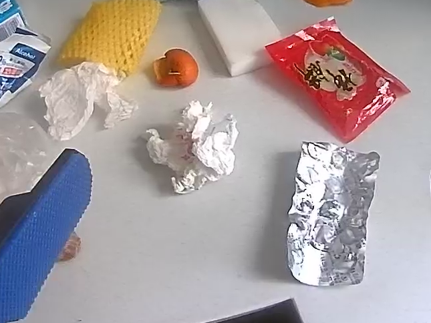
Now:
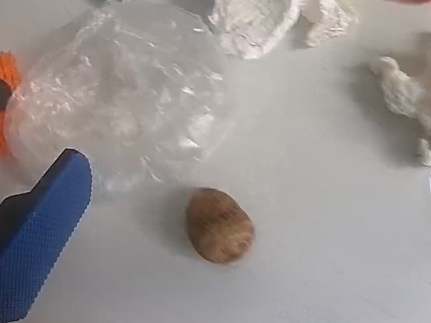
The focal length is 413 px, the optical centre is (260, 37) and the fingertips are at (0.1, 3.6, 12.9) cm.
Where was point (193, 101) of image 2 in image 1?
[33, 170]
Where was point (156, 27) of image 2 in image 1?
[9, 128]
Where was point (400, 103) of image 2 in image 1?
[157, 156]
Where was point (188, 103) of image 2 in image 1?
[30, 170]
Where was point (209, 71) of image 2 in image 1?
[38, 151]
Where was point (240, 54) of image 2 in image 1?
[59, 138]
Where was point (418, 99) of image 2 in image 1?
[167, 153]
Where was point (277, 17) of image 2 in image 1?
[81, 113]
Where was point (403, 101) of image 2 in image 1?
[159, 155]
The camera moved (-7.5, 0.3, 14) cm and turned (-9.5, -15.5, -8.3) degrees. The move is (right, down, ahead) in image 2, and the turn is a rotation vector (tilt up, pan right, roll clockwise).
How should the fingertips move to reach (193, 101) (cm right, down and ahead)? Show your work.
In image 1: (33, 170)
Lens distortion: too large to triangulate
Depth by eye ≈ 21.2 cm
Right of the camera = (x - centre x) * depth / focal length = (193 - 260) * 21.2 / 413 = -3.4 cm
Down from the camera = (y - centre y) * depth / focal length = (101 - 37) * 21.2 / 413 = 3.3 cm
Offset = (right, down, depth) - fingertips = (-3.4, 3.3, 21.2) - (0.1, 3.6, 12.9) = (-3.5, -0.3, 8.3) cm
If I closed now, would that point be between the fingertips? no
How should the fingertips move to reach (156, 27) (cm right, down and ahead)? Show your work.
In image 1: (9, 128)
Lens distortion: too large to triangulate
Depth by eye ≈ 23.5 cm
Right of the camera = (x - centre x) * depth / focal length = (156 - 260) * 23.5 / 413 = -5.9 cm
Down from the camera = (y - centre y) * depth / focal length = (27 - 37) * 23.5 / 413 = -0.6 cm
Offset = (right, down, depth) - fingertips = (-5.9, -0.6, 23.5) - (0.1, 3.6, 12.9) = (-6.0, -4.2, 10.6) cm
If I closed now, would that point be between the fingertips? no
